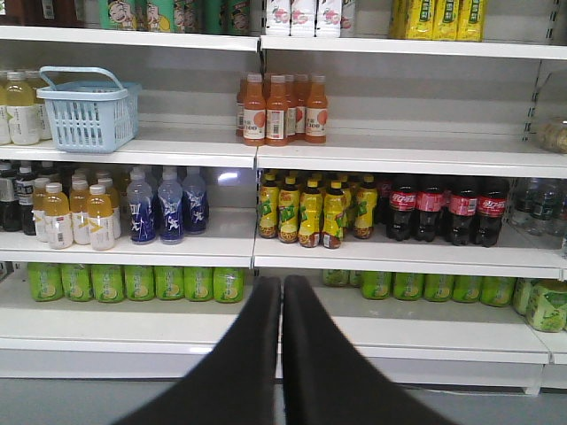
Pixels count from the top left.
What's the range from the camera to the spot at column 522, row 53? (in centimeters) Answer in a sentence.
From where the picture was taken, the spot at column 522, row 53 is about 108.0 cm away.
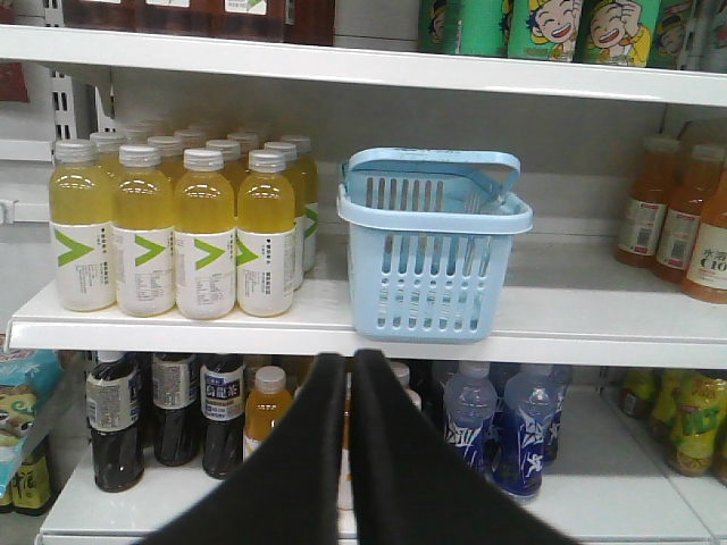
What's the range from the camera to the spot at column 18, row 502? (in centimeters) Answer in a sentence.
From where the picture was taken, the spot at column 18, row 502 is about 101.0 cm away.
